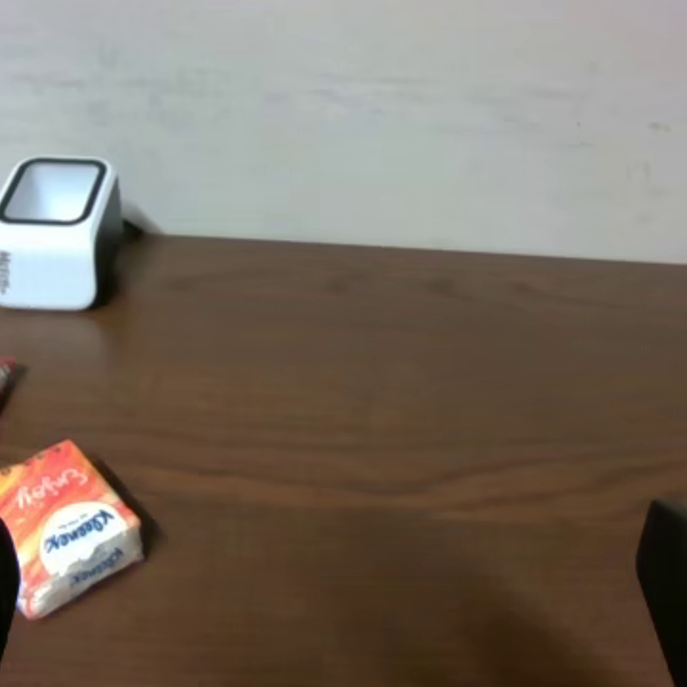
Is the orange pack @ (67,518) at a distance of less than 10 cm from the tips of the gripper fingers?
No
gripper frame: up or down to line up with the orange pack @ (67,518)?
Down
